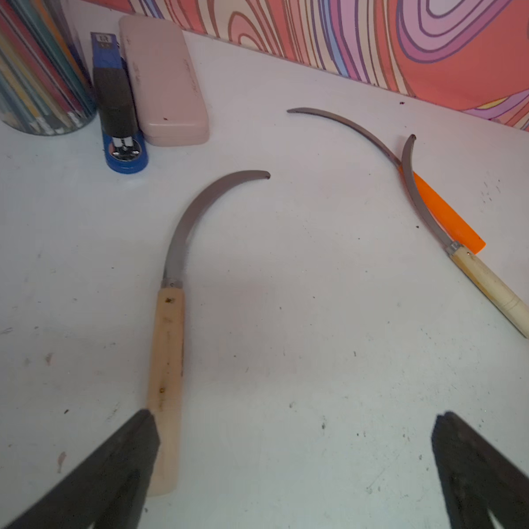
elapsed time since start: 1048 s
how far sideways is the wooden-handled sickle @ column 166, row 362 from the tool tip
Left: 3.5 in.
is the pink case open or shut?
it's shut
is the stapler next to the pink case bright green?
no, it's blue and black
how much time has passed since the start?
1048 seconds
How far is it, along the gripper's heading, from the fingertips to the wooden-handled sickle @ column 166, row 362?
3.7 in.
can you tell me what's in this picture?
a few curved sickles lie on a scuffed white table, with a blue stapler, a pink case and a holder of colored pencils near a swirly patterned cloth.
